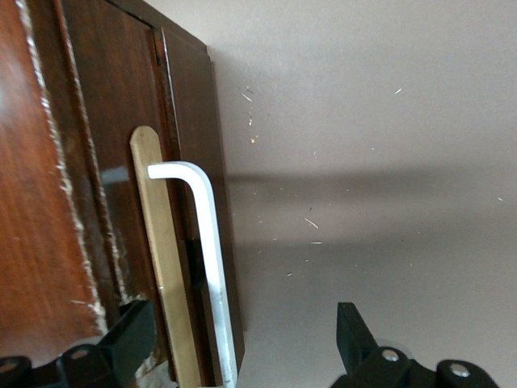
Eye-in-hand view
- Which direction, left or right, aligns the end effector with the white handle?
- left
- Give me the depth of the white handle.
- 16.5 cm
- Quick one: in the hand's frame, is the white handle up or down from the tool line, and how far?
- 7.5 cm up
